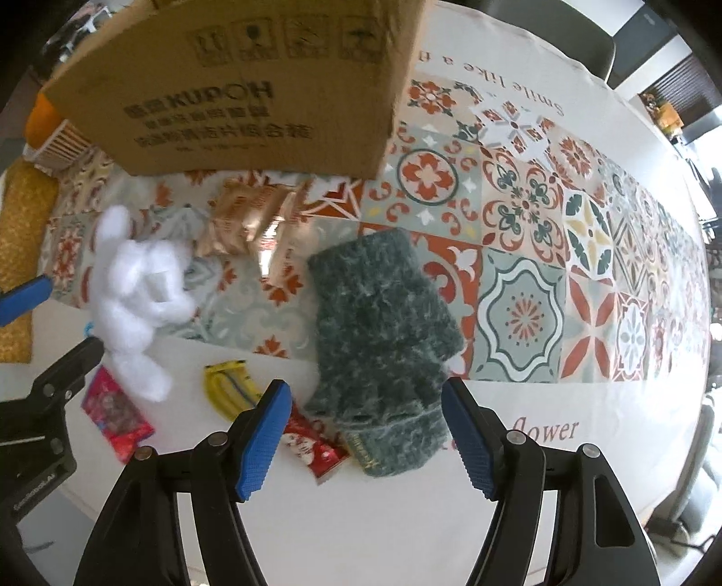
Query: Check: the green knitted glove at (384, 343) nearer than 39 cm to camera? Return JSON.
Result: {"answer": true}
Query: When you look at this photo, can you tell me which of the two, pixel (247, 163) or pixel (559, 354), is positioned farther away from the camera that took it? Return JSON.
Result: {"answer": "pixel (559, 354)"}
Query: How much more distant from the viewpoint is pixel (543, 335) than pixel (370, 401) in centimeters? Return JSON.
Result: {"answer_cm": 6.0}
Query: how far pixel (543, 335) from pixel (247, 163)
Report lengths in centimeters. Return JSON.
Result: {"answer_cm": 26.5}
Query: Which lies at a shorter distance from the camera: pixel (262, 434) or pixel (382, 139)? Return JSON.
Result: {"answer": "pixel (262, 434)"}
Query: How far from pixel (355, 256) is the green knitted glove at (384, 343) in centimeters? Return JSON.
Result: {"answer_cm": 5.6}
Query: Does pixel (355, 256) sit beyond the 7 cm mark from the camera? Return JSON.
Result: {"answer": true}
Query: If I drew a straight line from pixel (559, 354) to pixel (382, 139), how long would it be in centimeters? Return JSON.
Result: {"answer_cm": 21.5}
